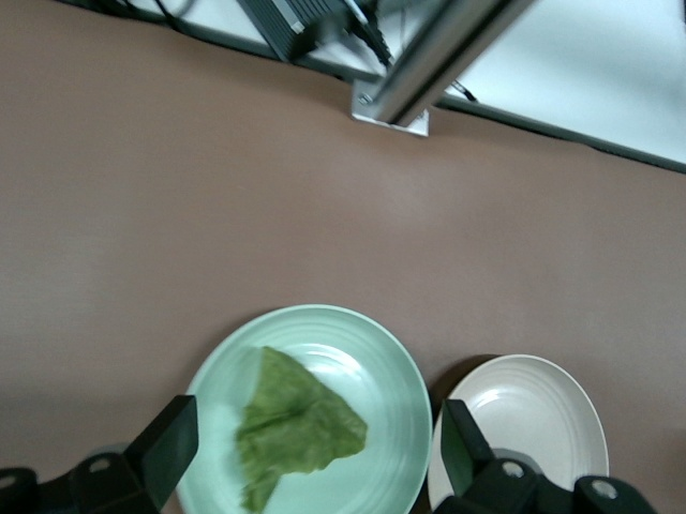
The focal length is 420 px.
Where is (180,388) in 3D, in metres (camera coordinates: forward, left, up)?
(0.312, 0.125, -0.096)

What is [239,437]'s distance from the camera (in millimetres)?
311

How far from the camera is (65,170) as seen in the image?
312 mm

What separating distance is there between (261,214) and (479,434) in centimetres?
27.4

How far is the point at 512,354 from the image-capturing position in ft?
1.254

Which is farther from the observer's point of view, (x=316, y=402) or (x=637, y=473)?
(x=637, y=473)

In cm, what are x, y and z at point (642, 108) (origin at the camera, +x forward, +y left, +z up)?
(54.3, -39.1, 20.2)

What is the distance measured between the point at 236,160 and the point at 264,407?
0.671ft

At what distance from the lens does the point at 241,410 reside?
0.316m

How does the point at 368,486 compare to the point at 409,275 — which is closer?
the point at 368,486

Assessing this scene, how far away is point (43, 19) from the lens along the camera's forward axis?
0.326 m

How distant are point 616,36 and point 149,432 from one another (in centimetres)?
69.5

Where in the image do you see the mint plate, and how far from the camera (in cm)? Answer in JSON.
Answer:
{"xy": [390, 386], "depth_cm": 35.3}

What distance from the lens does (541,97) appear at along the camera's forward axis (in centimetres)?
48.5

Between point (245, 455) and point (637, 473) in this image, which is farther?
point (637, 473)

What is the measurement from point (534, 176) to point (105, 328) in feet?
1.460

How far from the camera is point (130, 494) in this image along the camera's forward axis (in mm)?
88

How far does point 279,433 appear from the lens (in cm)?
30.9
